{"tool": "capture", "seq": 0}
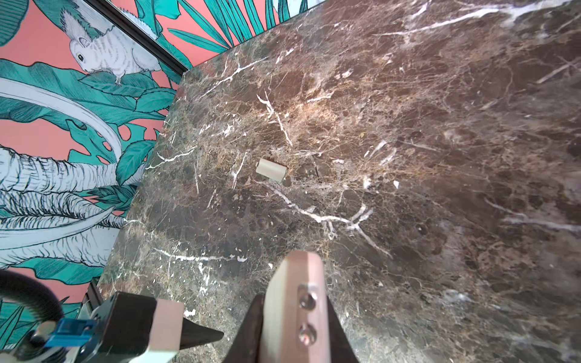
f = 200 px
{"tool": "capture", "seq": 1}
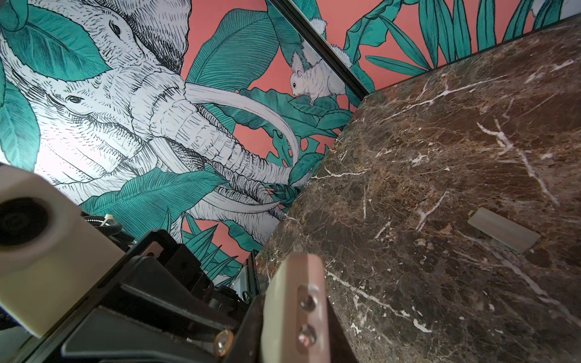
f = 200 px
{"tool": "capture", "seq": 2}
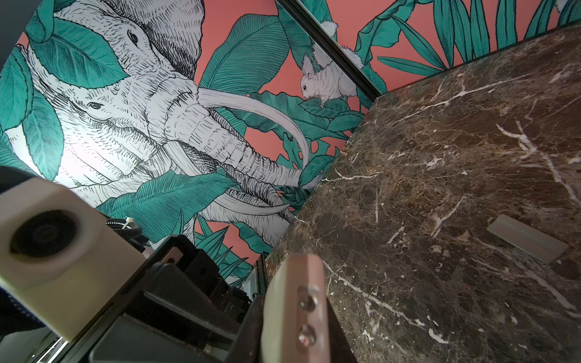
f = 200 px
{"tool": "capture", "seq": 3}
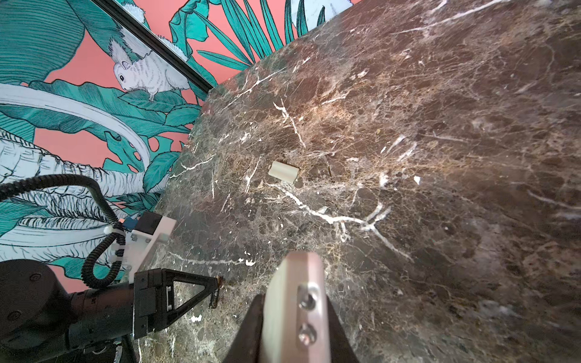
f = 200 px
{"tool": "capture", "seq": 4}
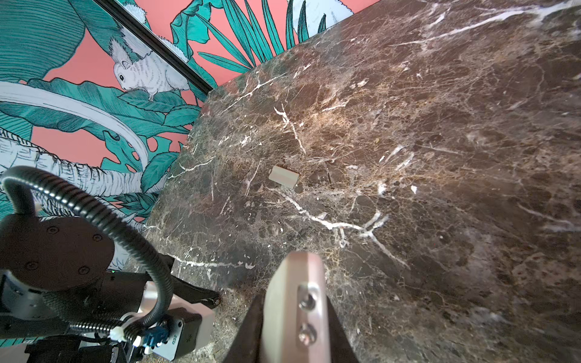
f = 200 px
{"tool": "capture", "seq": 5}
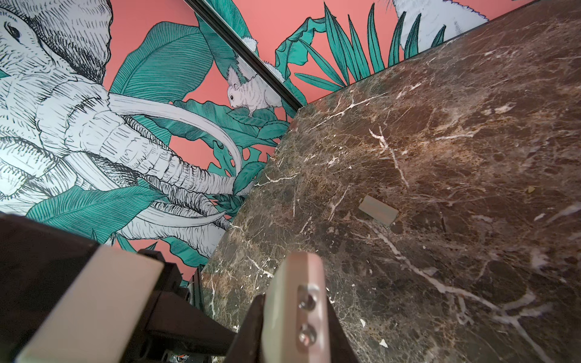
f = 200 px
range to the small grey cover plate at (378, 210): 11.2 in
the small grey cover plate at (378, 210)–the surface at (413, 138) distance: 4.8 in
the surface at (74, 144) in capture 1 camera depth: 24.4 in
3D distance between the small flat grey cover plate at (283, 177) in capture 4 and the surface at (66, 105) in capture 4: 27.1 in
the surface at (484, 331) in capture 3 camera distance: 5.2 in
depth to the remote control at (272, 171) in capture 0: 12.6 in
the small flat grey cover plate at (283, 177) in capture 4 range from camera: 12.7 in
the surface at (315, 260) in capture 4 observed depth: 2.9 in
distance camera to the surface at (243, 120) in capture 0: 16.6 in
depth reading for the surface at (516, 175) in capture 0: 6.5 in
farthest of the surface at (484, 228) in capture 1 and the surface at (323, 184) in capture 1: The surface at (323, 184) in capture 1
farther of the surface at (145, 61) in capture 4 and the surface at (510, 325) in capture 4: The surface at (145, 61) in capture 4
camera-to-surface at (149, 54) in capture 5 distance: 25.7 in
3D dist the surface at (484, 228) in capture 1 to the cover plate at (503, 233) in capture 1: 0.7 in
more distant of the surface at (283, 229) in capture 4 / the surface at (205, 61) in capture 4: The surface at (205, 61) in capture 4
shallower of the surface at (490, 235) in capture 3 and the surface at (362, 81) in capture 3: The surface at (490, 235) in capture 3
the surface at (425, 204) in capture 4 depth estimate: 7.5 in
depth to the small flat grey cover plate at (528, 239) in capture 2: 8.3 in
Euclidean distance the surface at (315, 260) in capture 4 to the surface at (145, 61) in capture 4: 35.5 in
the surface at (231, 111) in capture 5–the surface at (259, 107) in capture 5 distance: 4.6 in
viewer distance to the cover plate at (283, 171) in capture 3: 12.5 in
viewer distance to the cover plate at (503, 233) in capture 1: 8.7 in
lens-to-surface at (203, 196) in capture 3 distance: 18.8 in
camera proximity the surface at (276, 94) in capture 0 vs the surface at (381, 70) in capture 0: The surface at (381, 70) in capture 0
